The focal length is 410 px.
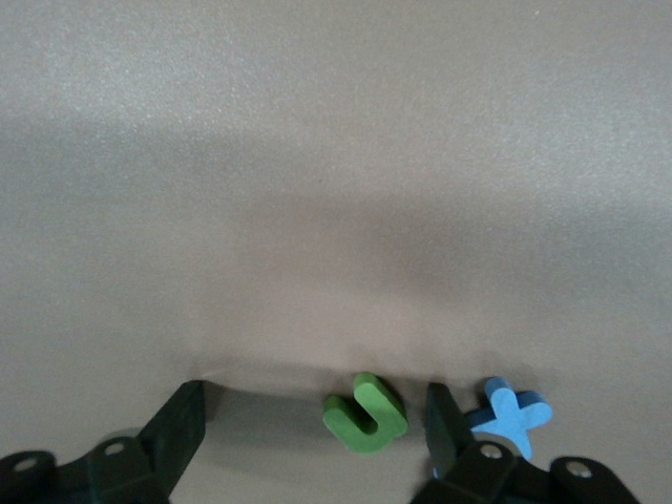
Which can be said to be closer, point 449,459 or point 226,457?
point 449,459

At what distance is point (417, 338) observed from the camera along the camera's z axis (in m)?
0.140

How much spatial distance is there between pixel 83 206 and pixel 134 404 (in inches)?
2.87

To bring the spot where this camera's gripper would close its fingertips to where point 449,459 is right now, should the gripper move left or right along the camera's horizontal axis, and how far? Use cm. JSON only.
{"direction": "right", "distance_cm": 4.2}

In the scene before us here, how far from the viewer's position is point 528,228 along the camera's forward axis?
0.429 ft

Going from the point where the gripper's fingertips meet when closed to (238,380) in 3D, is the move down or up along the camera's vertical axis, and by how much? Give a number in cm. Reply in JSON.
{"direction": "up", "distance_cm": 1.8}

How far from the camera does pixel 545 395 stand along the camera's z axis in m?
0.143

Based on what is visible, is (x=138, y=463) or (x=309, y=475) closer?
(x=138, y=463)

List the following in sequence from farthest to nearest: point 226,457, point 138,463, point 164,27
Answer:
point 226,457 > point 164,27 > point 138,463

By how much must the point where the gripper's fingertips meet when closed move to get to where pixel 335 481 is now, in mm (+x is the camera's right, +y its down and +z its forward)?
(9, 23, -12)

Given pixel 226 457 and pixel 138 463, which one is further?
pixel 226 457

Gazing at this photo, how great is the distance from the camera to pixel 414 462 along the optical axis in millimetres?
150

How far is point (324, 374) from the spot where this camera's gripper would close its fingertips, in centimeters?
3.0

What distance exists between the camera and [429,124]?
12.5 cm

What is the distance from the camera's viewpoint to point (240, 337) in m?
0.141

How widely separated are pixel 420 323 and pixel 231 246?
0.069 metres

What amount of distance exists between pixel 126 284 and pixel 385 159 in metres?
0.097

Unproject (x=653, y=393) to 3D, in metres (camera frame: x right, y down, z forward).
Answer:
(0.110, 0.048, 0.142)

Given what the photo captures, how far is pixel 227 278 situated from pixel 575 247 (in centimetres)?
11.5

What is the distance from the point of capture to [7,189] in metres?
0.132

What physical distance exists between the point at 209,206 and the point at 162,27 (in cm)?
5.5

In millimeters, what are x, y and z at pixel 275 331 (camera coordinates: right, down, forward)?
(-22, 26, 141)

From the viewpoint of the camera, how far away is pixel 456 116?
4.89 inches

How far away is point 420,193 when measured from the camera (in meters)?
0.130

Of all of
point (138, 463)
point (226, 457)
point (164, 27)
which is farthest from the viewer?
point (226, 457)

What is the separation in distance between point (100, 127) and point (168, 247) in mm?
43

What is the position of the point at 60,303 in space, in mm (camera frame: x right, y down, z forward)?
(-97, 17, 140)
